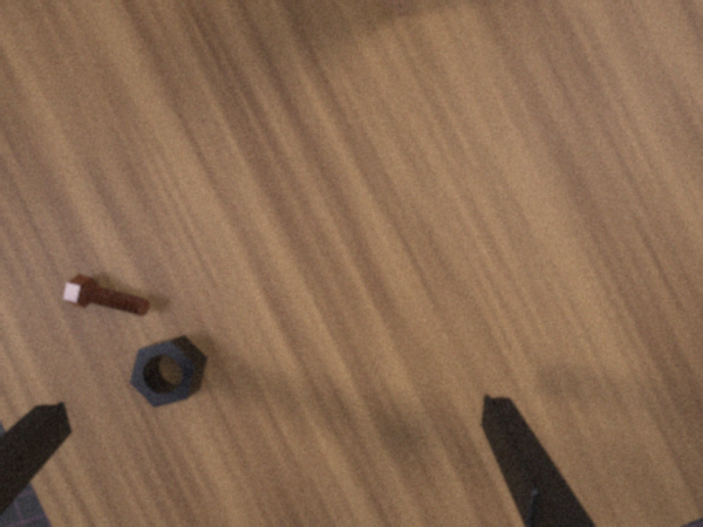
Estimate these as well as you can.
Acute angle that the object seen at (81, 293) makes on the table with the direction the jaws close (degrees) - 15°
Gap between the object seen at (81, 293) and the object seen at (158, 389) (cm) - 1 cm
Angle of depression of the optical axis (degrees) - 86°
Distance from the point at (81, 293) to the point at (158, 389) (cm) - 4 cm
